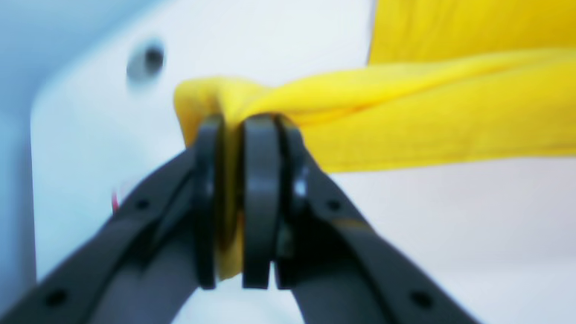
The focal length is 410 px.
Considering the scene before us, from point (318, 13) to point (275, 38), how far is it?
53 millimetres

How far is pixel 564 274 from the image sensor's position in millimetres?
294

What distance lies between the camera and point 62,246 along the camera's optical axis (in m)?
0.492

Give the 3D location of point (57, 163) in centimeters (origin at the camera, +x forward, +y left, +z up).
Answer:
(54.7, 33.1, -0.2)

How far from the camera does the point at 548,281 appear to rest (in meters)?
0.296

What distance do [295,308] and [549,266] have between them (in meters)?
0.193

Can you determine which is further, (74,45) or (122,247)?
(74,45)

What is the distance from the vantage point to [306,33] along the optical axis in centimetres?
43.5

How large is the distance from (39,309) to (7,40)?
2.203ft

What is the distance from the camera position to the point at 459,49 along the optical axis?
1.169ft

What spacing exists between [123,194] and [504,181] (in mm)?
395

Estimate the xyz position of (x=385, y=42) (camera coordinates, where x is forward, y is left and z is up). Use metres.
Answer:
(0.393, -0.089, 0.112)

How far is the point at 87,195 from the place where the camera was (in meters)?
0.502

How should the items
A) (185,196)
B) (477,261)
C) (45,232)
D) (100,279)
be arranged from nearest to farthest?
(100,279)
(185,196)
(477,261)
(45,232)

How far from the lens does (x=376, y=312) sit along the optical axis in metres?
0.066

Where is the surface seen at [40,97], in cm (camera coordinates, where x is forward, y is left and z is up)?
(62.1, 40.5, 10.5)

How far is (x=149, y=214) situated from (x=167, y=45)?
493 millimetres

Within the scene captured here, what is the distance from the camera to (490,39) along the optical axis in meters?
0.346

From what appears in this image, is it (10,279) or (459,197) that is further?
(10,279)

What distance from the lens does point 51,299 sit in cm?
6.0

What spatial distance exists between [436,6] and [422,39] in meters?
0.031

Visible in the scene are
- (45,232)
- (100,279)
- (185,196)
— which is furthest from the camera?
(45,232)

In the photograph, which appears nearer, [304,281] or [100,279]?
[100,279]
